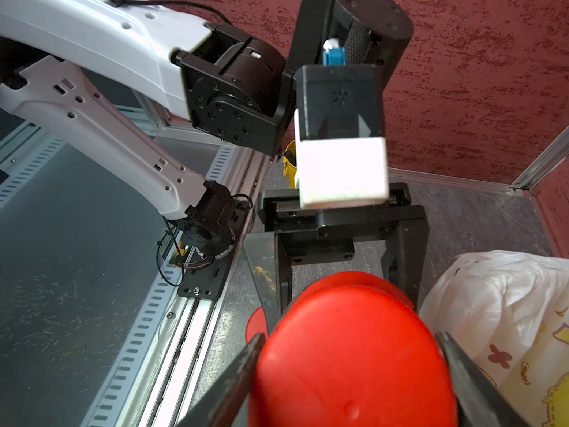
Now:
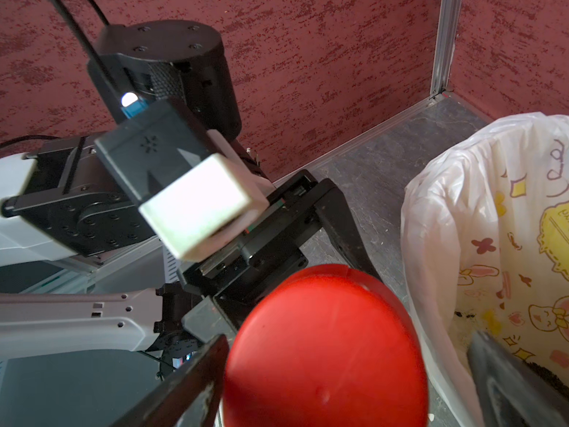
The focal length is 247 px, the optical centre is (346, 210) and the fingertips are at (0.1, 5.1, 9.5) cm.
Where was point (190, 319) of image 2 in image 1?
[250, 240]
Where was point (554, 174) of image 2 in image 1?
out of view
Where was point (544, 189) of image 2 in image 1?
out of view
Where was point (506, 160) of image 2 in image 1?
out of view
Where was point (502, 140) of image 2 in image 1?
out of view
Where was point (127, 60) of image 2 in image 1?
[338, 7]
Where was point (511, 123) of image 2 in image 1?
out of view
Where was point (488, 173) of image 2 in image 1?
[550, 302]
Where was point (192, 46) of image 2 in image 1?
[390, 26]
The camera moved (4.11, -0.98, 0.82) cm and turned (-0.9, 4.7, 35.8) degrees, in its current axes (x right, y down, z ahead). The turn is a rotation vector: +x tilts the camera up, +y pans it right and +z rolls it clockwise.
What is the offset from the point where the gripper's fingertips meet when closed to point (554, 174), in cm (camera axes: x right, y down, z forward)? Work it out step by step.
Match in image 1: out of view, so can't triangulate
Depth by eye ≈ 23.2 cm
Right of the camera ≈ 19.6 cm
Down from the camera ≈ -3.1 cm
Offset = (right, down, depth) - fingertips = (19.6, -3.1, 23.2) - (0.1, 5.1, 9.5) = (19.5, -8.2, 13.7) cm
Would closing now pinch that exact spot? no
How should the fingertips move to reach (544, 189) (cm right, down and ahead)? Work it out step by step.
Match in image 1: out of view, so can't triangulate
Depth by eye ≈ 24.3 cm
Right of the camera ≈ 19.6 cm
Down from the camera ≈ -1.8 cm
Offset = (right, down, depth) - fingertips = (19.6, -1.8, 24.3) - (0.1, 5.1, 9.5) = (19.5, -6.9, 14.8) cm
Would closing now pinch that exact spot? no
